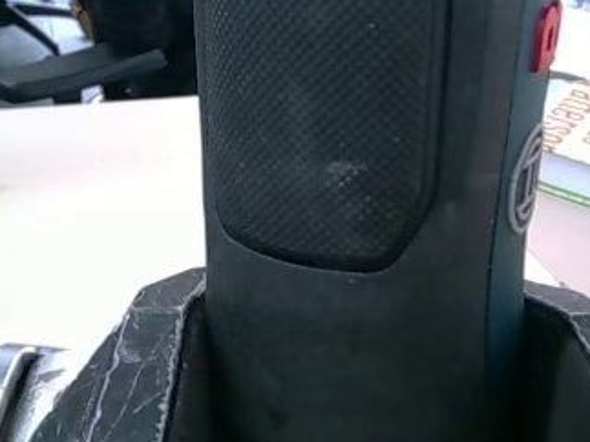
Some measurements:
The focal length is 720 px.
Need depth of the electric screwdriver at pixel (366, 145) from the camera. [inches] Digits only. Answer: 2.5
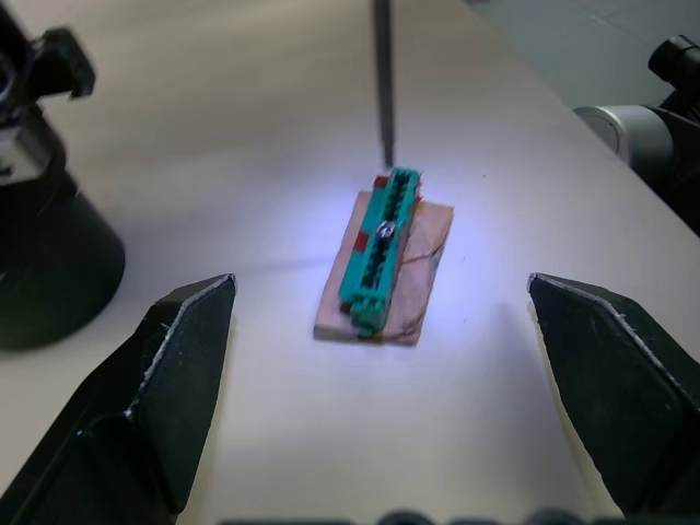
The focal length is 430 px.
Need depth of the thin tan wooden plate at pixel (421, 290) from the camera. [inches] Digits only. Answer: 4.5
